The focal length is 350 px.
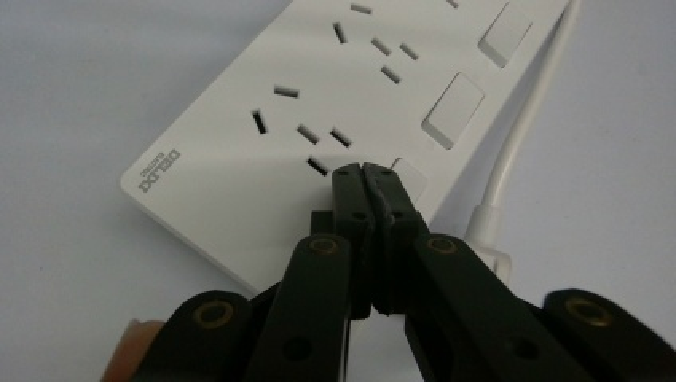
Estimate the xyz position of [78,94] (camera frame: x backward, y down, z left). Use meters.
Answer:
(-0.120, -0.034, 0.091)

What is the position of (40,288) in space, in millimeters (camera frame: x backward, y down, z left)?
(-109, 31, 94)

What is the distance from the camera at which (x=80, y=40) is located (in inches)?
4.83

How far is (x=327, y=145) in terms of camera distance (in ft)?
0.374

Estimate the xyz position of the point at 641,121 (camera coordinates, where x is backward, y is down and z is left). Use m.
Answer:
(-0.186, -0.038, -0.164)

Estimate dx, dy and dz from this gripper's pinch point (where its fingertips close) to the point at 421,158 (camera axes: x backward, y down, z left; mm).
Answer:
(-10, -14, -19)

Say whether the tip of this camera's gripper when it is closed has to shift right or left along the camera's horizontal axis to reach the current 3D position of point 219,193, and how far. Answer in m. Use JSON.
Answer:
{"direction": "left", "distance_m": 0.045}

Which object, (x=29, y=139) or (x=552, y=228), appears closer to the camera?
(x=29, y=139)

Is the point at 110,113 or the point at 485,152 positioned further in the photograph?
the point at 485,152

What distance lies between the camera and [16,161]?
11.2cm

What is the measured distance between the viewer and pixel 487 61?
13.5 cm

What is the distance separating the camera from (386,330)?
0.134 metres

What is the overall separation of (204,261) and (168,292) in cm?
1.5

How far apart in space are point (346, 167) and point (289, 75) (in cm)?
3.7

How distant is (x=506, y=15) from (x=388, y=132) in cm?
7.6

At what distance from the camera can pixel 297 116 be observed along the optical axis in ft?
0.371

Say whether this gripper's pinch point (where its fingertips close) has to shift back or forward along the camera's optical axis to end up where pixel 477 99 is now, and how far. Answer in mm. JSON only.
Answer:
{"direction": "forward", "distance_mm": 19}

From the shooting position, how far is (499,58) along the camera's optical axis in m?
0.135

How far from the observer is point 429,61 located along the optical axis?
0.129m

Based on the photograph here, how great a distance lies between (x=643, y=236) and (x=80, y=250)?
0.809ft

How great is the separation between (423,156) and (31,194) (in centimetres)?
13.1

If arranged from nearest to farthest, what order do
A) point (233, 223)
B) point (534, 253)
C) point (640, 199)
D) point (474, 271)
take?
point (474, 271), point (233, 223), point (534, 253), point (640, 199)

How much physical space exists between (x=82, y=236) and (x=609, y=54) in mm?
261

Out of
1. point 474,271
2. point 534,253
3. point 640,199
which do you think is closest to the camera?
point 474,271

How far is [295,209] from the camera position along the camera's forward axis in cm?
10.8

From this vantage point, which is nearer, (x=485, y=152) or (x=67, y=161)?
(x=67, y=161)

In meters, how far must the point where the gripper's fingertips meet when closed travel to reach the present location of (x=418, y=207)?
0.019
